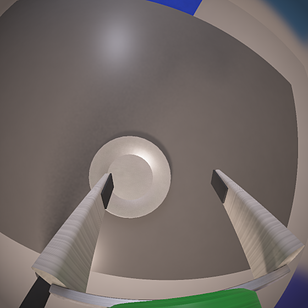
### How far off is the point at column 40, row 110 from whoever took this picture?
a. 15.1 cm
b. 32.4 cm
b

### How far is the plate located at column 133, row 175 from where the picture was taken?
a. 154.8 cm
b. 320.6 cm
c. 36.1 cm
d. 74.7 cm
c

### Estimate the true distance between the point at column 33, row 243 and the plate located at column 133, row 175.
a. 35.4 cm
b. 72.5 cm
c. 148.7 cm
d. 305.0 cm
a

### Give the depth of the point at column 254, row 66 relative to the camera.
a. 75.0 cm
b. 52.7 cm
b

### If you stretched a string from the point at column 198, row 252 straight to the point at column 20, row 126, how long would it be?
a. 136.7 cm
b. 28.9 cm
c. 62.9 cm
c

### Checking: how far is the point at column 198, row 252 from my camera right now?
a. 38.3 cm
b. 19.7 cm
a

